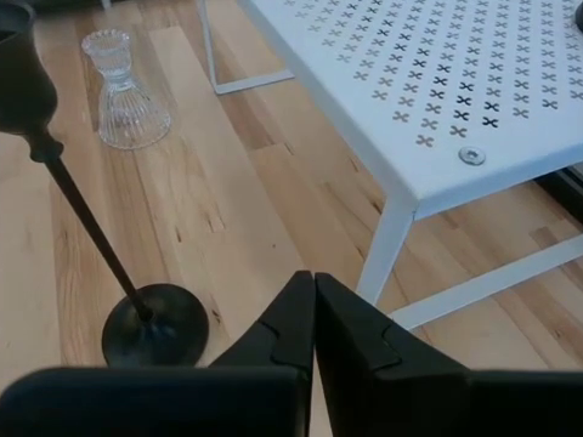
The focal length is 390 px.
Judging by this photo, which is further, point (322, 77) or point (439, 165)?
point (322, 77)

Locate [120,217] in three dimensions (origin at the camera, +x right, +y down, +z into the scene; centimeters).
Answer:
(-13.9, 0.0, 31.5)

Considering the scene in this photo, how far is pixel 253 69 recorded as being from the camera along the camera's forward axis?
455 mm

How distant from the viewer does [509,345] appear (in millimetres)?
261

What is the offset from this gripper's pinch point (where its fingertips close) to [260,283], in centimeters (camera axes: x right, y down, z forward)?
(-2.9, 2.7, 17.3)

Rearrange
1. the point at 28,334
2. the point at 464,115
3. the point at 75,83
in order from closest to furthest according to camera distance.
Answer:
the point at 464,115 → the point at 28,334 → the point at 75,83

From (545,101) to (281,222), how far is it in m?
0.19

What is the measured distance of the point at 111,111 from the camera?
1.206 ft

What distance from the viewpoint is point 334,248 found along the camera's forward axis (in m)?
0.30

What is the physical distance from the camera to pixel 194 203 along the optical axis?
32.7 cm

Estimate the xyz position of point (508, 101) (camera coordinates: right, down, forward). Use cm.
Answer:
(9.2, -5.0, 17.0)

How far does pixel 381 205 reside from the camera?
1.092ft

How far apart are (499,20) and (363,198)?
0.16 meters

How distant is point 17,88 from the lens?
106mm

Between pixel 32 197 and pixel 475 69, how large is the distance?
1.115 feet

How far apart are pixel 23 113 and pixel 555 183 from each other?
37.7 cm

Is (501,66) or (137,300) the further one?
(137,300)

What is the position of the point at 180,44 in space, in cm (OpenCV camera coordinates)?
(-13.8, -21.7, 48.6)

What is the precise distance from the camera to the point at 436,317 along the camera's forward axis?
0.27 metres

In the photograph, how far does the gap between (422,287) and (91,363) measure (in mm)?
227

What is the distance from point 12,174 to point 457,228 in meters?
0.39

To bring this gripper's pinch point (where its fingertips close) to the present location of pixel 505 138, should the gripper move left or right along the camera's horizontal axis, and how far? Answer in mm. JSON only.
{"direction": "right", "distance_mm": 76}

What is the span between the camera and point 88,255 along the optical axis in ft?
0.96

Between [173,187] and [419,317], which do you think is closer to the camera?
[419,317]

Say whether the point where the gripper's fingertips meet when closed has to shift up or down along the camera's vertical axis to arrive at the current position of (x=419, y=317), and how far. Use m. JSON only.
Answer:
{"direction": "down", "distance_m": 0.048}

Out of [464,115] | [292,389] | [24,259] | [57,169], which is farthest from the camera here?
[24,259]

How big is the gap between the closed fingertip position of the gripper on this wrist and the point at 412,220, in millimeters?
54
